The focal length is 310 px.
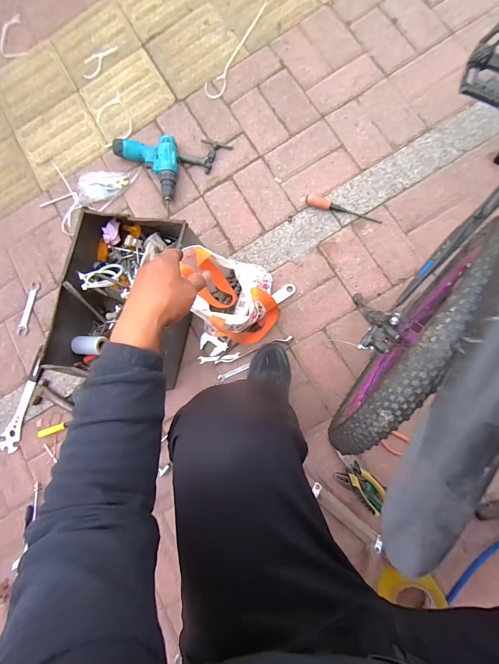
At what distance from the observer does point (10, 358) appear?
2.991 ft

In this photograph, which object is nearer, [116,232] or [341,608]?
[341,608]

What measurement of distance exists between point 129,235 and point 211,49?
610 mm

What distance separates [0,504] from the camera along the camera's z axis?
0.860m

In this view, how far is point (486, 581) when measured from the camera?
678mm

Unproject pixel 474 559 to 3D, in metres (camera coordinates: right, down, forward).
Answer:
(0.480, 0.485, 0.666)

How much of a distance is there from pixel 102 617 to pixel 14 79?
1.390 meters

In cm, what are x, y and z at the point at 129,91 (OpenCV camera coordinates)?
(-35.4, -71.1, 92.2)

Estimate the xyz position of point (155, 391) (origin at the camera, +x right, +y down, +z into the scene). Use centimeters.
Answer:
(-11.0, 7.0, 36.5)

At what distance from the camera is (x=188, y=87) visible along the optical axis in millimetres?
908

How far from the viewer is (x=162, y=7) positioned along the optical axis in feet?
3.053

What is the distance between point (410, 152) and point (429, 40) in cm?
30.7

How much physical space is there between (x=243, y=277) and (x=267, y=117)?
1.605 ft

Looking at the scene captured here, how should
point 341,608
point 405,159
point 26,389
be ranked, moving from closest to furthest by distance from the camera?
point 341,608 < point 405,159 < point 26,389

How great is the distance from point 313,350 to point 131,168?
0.749 m

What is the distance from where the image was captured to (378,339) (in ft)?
1.626

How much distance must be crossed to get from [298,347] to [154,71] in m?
0.914

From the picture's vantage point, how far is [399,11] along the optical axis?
839 mm

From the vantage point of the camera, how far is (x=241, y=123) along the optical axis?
2.862 ft

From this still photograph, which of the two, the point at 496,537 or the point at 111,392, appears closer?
the point at 111,392

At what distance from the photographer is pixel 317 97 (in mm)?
859

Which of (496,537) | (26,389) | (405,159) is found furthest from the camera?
(26,389)

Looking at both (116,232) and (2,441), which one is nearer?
(116,232)
